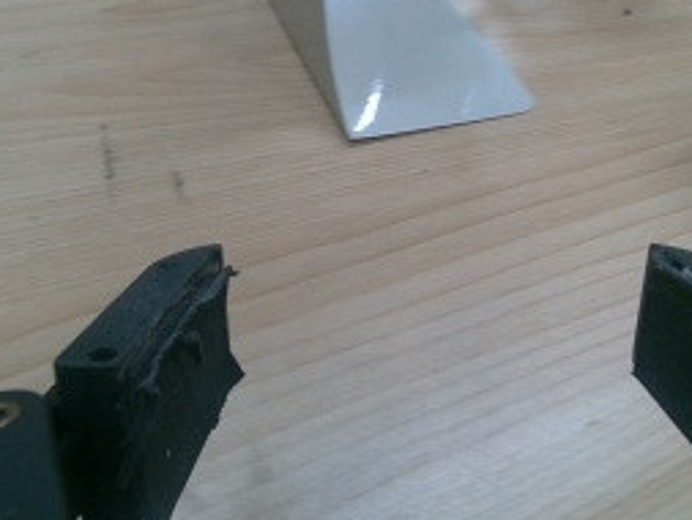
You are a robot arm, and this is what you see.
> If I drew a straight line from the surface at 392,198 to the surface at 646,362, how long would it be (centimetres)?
12.1 cm
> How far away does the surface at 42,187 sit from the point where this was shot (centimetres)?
19.6 cm
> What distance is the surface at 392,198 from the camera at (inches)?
8.0 in
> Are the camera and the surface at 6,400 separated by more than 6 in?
nope
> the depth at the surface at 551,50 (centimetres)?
26.8 cm
